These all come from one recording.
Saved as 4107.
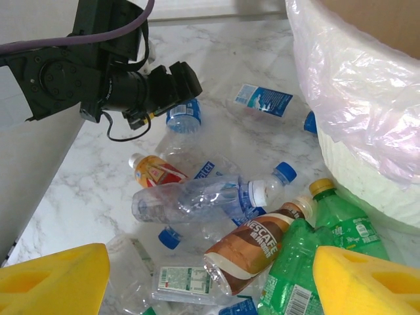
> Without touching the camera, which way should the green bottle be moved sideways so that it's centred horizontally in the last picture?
left
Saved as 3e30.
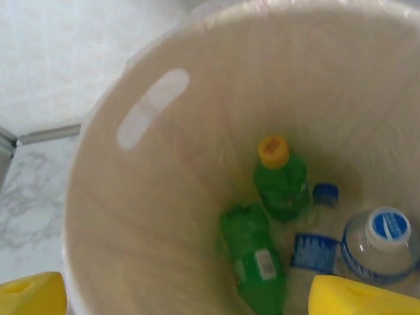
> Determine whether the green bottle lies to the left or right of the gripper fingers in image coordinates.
right
